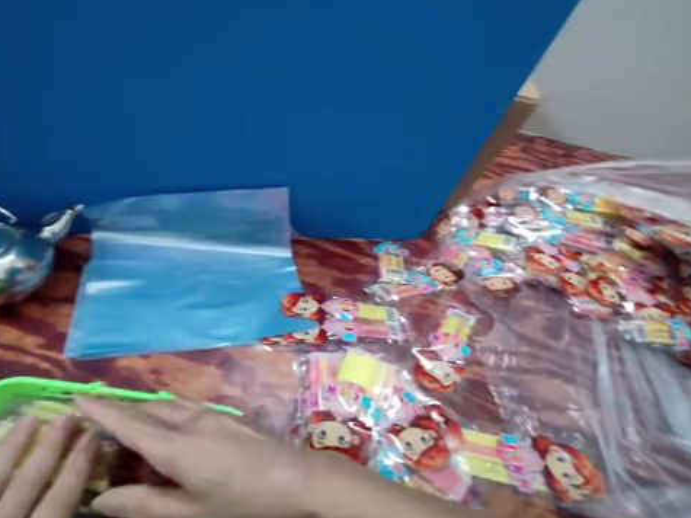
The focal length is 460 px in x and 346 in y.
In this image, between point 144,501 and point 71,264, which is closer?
point 144,501

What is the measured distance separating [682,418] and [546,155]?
770 millimetres

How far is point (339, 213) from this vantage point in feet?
2.213

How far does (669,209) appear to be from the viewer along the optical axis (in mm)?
740

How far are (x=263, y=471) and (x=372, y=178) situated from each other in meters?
0.489

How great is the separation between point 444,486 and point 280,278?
1.036 ft

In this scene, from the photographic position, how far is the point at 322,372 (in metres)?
0.486

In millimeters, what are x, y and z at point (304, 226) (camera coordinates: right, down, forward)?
(-66, -67, 691)

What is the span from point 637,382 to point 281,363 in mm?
410

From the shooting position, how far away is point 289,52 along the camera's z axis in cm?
60.5

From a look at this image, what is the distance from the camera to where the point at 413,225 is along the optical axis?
2.198ft

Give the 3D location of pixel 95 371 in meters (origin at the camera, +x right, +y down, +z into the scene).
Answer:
(-0.247, 0.146, 0.450)

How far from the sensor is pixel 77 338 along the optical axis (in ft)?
1.529

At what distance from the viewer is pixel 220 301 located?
537 mm

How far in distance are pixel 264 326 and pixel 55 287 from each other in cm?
24.8

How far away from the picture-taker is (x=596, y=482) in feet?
1.573

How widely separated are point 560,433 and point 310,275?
34.0 cm

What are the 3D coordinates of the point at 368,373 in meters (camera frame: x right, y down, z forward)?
(0.020, 0.154, 0.504)

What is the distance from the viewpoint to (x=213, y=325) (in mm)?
510
